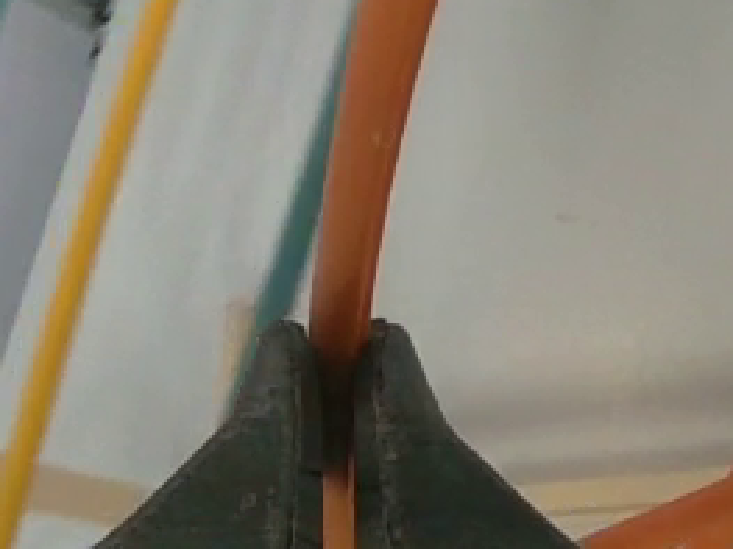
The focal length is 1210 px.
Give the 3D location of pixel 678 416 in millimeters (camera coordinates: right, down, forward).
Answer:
(148, 67, 577)

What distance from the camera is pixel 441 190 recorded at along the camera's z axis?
0.705 meters

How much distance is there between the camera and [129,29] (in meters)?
0.941

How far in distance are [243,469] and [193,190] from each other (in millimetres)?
752

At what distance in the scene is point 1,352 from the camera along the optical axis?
97.0cm

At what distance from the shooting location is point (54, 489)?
60.4 cm

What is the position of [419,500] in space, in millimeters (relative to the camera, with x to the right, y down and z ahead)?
(4, 17, 91)

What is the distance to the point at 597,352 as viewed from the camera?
2.011ft

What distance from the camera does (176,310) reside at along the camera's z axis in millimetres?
811

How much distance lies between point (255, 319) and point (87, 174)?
240mm

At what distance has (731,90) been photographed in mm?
608

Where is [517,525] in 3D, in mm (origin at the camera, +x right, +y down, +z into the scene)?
(11, 18, 86)

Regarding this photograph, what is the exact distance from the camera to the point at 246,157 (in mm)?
813

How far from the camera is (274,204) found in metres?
0.783

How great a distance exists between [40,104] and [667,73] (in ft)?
1.854
